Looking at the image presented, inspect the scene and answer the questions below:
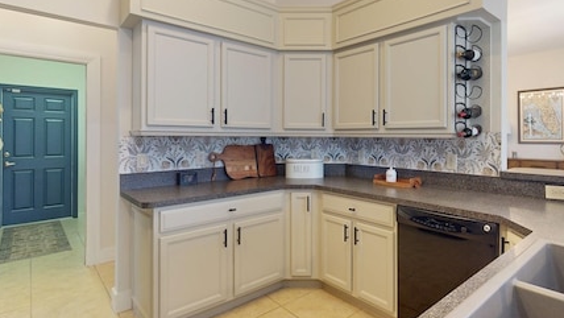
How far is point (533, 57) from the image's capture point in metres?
5.07

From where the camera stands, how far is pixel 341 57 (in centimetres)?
280

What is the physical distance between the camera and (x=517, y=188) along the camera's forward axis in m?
1.98

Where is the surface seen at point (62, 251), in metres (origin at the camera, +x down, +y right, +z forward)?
(0.95, -2.28, 3.99)

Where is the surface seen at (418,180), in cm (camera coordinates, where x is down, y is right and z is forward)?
(17, 110, 250)

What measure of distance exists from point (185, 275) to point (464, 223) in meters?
1.75

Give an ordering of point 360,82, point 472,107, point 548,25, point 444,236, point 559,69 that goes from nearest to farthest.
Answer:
point 444,236, point 472,107, point 360,82, point 548,25, point 559,69

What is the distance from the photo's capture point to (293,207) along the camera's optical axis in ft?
8.85

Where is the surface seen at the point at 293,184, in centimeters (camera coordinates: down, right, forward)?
(20, 11, 271)

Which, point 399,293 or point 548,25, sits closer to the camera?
point 399,293

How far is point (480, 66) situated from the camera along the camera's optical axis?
2.15m

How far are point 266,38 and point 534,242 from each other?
2415mm

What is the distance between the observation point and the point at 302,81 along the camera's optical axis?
2941mm

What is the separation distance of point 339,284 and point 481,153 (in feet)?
4.74

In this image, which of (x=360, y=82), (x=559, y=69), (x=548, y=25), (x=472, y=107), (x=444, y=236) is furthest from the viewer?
(x=559, y=69)

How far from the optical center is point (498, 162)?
210cm

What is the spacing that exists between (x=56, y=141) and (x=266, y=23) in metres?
3.92

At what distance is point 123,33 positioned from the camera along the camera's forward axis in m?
2.50

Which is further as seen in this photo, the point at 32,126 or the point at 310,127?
the point at 32,126

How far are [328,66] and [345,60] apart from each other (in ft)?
0.61

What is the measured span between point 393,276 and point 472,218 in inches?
27.9

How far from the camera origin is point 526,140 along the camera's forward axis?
522cm

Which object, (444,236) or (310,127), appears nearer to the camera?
(444,236)
